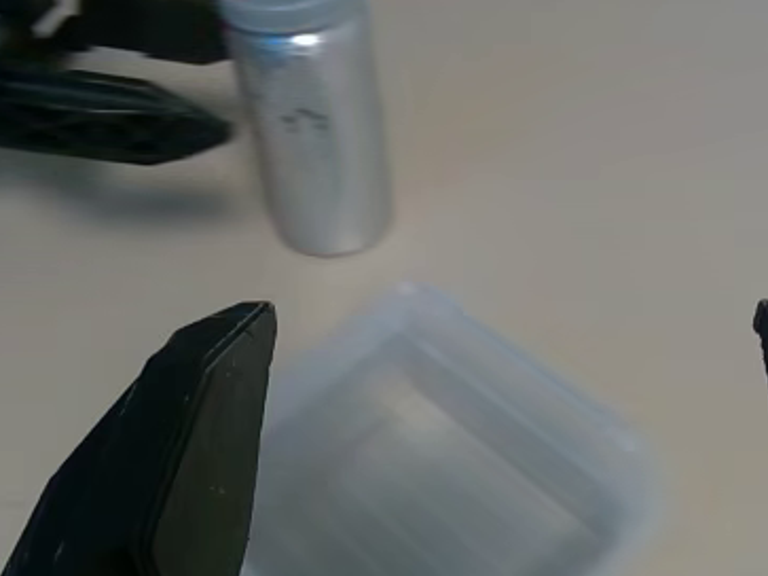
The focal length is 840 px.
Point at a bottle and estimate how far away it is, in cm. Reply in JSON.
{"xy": [290, 1], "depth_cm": 28.7}
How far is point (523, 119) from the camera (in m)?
0.421
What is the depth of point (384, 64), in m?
0.466
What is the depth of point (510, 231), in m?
0.362
